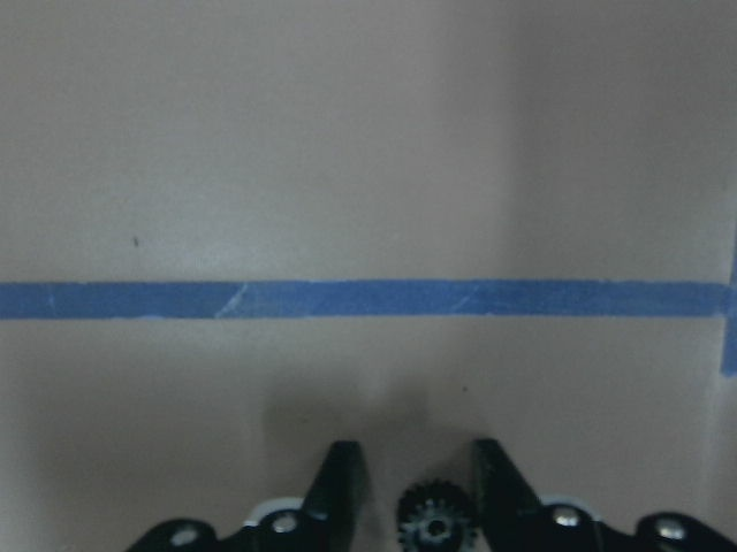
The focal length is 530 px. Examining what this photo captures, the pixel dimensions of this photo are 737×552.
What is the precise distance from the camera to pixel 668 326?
0.147 m

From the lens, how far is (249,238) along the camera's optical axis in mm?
140

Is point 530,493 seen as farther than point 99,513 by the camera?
No

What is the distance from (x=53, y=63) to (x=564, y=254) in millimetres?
140

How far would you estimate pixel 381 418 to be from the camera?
5.87 inches

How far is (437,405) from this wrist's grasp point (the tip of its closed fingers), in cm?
2.5

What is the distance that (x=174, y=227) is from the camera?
13.9 cm

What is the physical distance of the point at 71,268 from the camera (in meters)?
0.141

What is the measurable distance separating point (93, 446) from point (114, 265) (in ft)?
0.171

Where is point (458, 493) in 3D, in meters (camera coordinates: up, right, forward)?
(-0.061, 0.025, 0.151)

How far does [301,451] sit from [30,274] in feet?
0.284

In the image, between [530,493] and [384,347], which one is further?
[384,347]

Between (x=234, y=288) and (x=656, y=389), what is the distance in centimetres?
12.0

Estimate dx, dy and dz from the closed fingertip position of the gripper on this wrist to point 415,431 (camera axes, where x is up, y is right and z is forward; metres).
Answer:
(0.014, 0.000, -0.010)

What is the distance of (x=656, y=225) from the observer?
142 millimetres

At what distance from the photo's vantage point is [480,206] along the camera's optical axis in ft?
0.460

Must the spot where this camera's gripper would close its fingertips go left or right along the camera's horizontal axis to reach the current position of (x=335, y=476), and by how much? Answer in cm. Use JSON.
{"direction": "left", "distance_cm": 2.1}

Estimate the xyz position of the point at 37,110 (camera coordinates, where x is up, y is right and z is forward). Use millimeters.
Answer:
(42, -84, 134)

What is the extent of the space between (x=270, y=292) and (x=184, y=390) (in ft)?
0.119

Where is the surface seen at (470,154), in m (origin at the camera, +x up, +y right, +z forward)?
(0.032, 0.026, 0.138)

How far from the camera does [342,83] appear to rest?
135mm

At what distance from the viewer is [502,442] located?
0.151m
